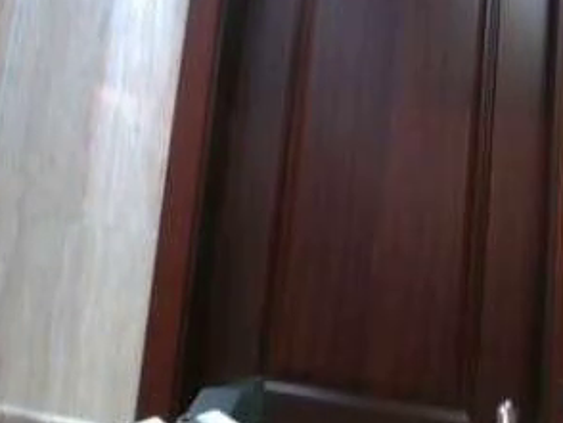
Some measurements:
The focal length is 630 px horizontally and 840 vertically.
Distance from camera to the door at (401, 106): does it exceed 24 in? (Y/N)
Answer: Y
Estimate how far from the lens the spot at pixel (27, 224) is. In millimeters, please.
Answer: 1253 mm
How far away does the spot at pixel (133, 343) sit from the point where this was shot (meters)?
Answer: 1.177 m
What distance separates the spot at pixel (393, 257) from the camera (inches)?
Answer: 46.6 in
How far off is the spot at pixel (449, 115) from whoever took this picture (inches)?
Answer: 47.0 in
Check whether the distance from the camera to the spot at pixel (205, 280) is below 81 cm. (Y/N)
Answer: N
